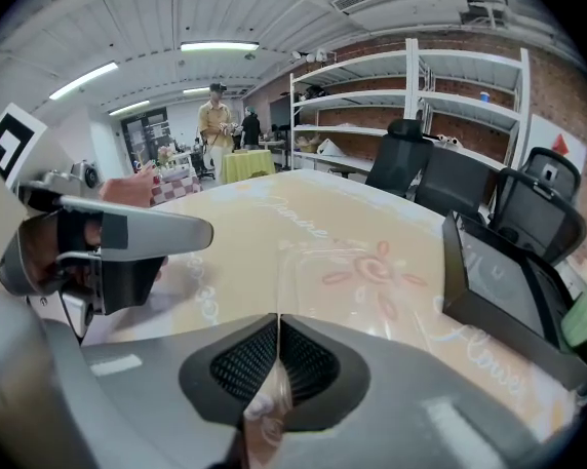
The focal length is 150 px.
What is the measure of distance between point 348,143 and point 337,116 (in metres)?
0.539

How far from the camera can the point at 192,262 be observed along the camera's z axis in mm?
161

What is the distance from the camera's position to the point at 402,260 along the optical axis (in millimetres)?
166

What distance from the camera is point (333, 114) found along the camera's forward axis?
2311 mm

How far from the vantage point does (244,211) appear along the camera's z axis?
0.262 metres

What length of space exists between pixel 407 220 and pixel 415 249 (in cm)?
8.8

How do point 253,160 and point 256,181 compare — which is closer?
point 256,181

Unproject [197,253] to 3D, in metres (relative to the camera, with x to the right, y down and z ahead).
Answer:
(-0.120, 0.024, 0.172)

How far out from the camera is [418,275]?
146 mm

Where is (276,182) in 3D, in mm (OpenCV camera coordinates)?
(-44, -140, 401)

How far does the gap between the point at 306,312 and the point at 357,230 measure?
145 mm

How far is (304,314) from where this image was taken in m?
0.117

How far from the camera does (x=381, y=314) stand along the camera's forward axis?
0.376 ft

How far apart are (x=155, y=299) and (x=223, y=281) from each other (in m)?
0.076

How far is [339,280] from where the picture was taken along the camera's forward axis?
145mm

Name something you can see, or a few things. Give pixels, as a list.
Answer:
- clear bag (351, 280)

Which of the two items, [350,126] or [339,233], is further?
[350,126]

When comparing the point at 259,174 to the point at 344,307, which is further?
the point at 259,174
